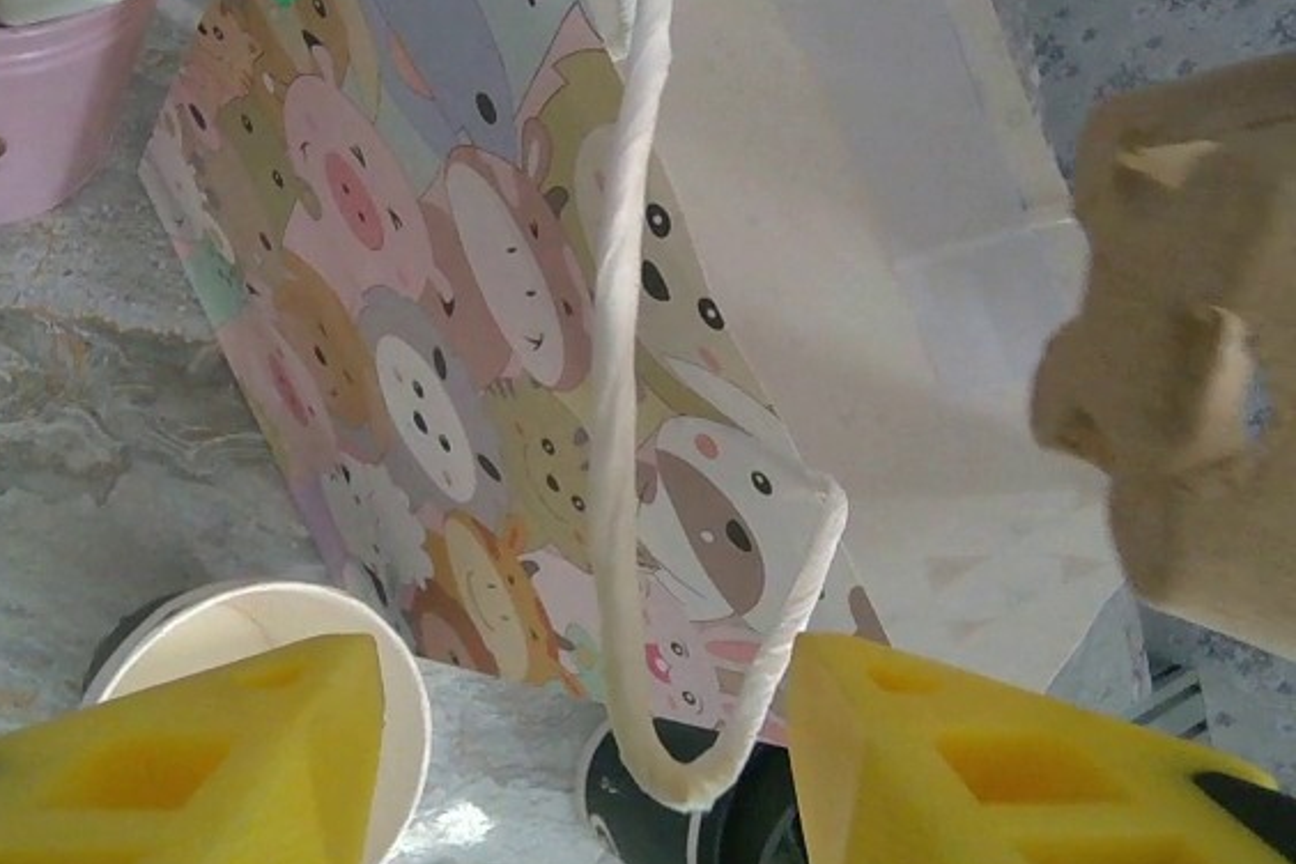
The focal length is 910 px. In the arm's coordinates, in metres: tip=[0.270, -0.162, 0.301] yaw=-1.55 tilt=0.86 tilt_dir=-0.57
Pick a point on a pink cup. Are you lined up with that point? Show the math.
Pink cup: at (26, 129)
Going straight down, the gripper lands at: (230, 606)
Gap right in the image ≈ -0.060 m
Gap up in the image ≈ 0.126 m
Image right, in the arm's axes = (cos(yaw), sin(yaw)) = (cos(-1.55), sin(-1.55)) = (0.021, -1.000)
Image up, in the arm's axes = (-sin(yaw), cos(yaw)) = (1.000, 0.021)
Move = gap right · image right + gap up · image up = -0.060 · (0.021, -1.000) + 0.126 · (1.000, 0.021) = (0.125, 0.063) m
New position = tip + move = (0.270, -0.162) + (0.125, 0.063) = (0.395, -0.099) m
Length of the move = √(0.125² + 0.063²) = 0.140 m
Lined up (within 0.02 m)? 0.140 ≥ 0.02, so no
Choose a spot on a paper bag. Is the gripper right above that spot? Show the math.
Paper bag: at (373, 171)
Going straight down, the gripper lands at: (230, 606)
Gap right in the image ≈ 0.009 m
Gap up in the image ≈ 0.098 m
Image right, in the arm's axes = (cos(yaw), sin(yaw)) = (cos(-1.55), sin(-1.55)) = (0.021, -1.000)
Image up, in the arm's axes = (-sin(yaw), cos(yaw)) = (1.000, 0.021)
Move = gap right · image right + gap up · image up = 0.009 · (0.021, -1.000) + 0.098 · (1.000, 0.021) = (0.098, -0.007) m
New position = tip + move = (0.270, -0.162) + (0.098, -0.007) = (0.368, -0.169) m
Length of the move = √(0.098² + (-0.007)²) = 0.098 m
Lined up (within 0.02 m)? 0.098 ≥ 0.02, so no
